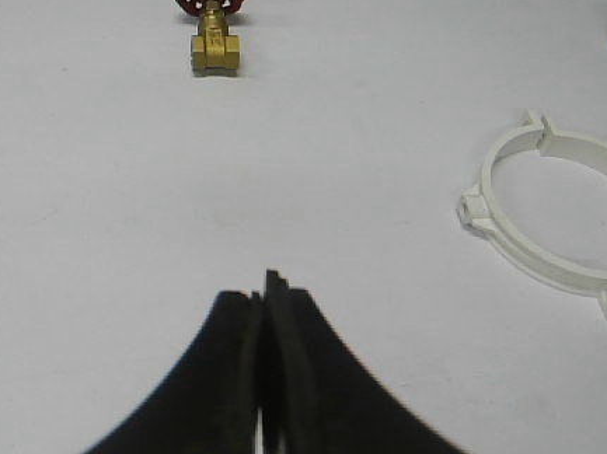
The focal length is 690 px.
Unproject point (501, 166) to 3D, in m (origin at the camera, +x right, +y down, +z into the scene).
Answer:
(0.133, -0.042, 0.474)

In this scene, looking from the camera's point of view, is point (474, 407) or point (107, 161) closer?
point (474, 407)

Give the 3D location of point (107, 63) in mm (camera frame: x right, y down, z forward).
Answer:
(-142, -118, 483)

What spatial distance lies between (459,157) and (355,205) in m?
0.09

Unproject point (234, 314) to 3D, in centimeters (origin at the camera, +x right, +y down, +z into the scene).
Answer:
(-1.1, 1.4, 11.2)

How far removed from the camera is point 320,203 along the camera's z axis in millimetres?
435

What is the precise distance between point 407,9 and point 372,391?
52.0 cm

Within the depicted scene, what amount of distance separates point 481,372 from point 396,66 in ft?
0.79

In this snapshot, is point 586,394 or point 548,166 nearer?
point 586,394

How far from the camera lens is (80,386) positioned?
0.35 meters

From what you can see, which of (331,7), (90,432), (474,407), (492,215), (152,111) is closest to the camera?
(90,432)

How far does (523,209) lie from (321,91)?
0.523 feet

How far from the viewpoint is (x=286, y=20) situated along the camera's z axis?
1.756 feet

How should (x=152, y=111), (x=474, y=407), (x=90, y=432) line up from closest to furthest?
1. (x=90, y=432)
2. (x=474, y=407)
3. (x=152, y=111)

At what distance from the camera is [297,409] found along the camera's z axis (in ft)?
0.27

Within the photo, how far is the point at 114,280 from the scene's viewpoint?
38.5 centimetres

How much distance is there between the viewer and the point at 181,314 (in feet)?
1.24

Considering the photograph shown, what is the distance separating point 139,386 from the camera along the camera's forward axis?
353mm

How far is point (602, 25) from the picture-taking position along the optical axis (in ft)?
1.90

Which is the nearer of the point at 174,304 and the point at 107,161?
the point at 174,304

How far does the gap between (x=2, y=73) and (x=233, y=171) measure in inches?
7.14

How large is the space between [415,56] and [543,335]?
234 mm

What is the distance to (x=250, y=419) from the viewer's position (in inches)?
3.18
